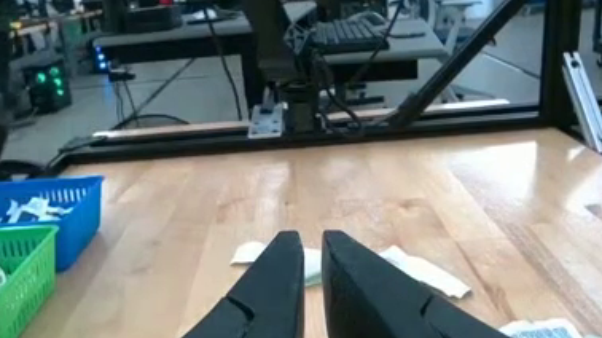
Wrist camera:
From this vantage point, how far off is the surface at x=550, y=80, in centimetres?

75.6 cm

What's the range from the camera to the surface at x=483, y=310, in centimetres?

38.3 cm

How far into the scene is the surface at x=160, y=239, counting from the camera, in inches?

20.3 in

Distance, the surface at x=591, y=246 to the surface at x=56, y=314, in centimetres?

45.1 cm

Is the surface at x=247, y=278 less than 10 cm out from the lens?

yes

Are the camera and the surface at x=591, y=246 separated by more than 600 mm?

no

